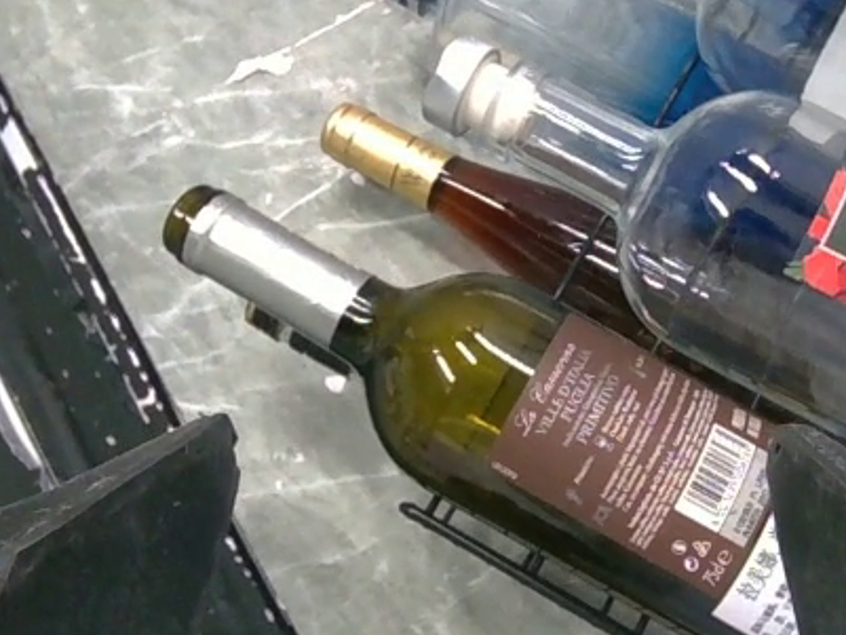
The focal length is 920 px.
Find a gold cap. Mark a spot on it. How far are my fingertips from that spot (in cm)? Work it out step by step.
Where the fingertips would meet: pixel (496, 446), depth ≈ 14.9 cm
Gold cap: pixel (399, 161), depth ≈ 42.4 cm
Forward = object depth − fingertip depth = 42.4 − 14.9 = 27.5 cm
Right of the fingertips ≈ -5.5 cm
Down from the fingertips ≈ -9.7 cm
Straight-line distance = √(forward² + right² + down²) = √(27.5² + (-5.5)² + (-9.7)²) = 29.7 cm
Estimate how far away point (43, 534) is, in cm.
9.4
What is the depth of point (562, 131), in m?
0.305
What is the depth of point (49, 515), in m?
0.100
